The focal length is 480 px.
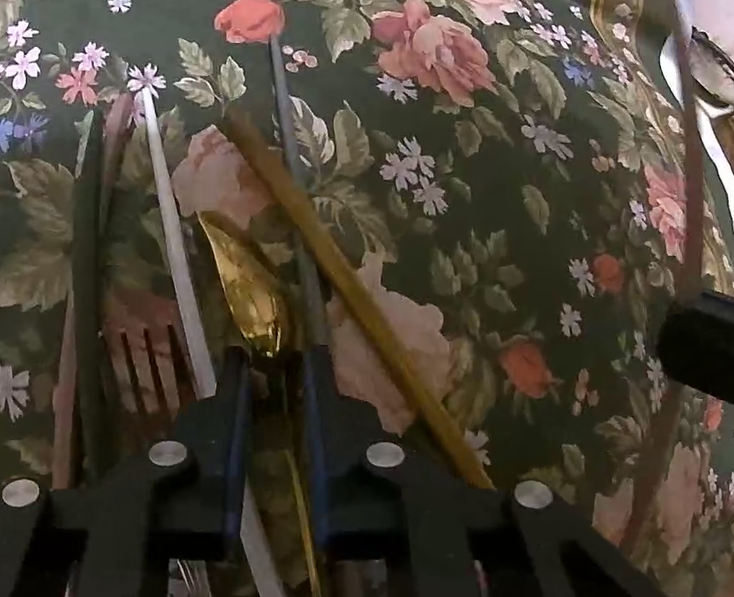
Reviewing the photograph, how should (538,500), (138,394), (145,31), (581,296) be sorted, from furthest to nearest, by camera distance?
(581,296) → (145,31) → (138,394) → (538,500)

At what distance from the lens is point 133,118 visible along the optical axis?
0.431 ft

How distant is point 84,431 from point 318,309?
0.242 feet

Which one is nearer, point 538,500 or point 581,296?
point 538,500

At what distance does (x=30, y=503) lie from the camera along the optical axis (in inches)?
2.30

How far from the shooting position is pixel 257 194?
5.55 inches

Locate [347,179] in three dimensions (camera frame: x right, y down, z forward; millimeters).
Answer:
(-6, -38, 150)

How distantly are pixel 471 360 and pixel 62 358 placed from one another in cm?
12.0

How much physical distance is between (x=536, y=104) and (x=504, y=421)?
13.8cm

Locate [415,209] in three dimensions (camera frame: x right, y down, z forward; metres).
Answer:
(0.016, -0.028, 0.154)

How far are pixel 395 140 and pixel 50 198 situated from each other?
0.115 m

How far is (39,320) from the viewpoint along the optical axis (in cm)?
11.0

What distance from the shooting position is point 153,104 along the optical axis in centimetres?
13.5

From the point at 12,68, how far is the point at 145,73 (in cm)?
5.0

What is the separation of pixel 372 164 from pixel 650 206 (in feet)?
0.530

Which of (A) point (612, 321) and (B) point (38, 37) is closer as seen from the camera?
(B) point (38, 37)

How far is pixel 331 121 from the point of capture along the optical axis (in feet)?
0.505

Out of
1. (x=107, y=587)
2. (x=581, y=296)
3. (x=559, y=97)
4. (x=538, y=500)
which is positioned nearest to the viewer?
(x=107, y=587)

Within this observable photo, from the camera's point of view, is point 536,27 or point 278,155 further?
point 536,27

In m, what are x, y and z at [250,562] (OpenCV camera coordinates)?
(-0.029, 0.074, 0.116)

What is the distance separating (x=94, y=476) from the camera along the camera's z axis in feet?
0.350

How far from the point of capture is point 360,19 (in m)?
0.174

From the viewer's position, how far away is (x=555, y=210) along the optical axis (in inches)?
6.96
